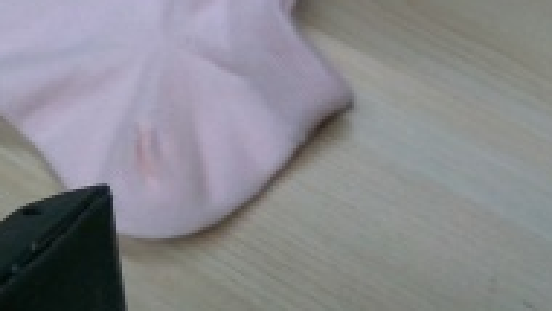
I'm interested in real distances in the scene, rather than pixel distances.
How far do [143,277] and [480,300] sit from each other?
3.35 inches

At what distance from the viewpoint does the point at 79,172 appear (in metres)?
0.176

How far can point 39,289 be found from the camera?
7.3 centimetres

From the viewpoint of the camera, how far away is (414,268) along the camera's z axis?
0.157 m

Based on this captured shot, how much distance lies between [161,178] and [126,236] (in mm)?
18

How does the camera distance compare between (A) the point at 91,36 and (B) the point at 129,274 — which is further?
(A) the point at 91,36

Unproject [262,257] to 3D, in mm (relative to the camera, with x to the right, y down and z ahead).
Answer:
(-3, 26, 164)

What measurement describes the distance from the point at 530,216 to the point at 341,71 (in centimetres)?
6.9

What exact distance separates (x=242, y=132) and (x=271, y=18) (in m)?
0.037

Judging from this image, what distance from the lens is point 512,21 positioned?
0.619ft

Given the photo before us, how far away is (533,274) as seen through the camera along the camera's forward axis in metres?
0.152

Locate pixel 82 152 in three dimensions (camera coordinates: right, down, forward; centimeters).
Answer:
(-5.1, -0.1, 18.0)

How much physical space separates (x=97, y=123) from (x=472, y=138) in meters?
0.106

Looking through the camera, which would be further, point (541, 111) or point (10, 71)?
point (10, 71)

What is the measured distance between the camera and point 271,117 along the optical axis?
181 millimetres

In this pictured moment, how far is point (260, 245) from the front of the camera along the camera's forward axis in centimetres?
16.6

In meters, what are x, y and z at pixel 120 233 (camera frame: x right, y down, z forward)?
(-0.040, 0.021, 0.173)

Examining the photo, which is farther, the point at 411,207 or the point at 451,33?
the point at 451,33

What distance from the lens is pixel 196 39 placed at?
0.198m

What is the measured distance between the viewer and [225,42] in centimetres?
19.5

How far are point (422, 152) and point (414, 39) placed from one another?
3.9cm
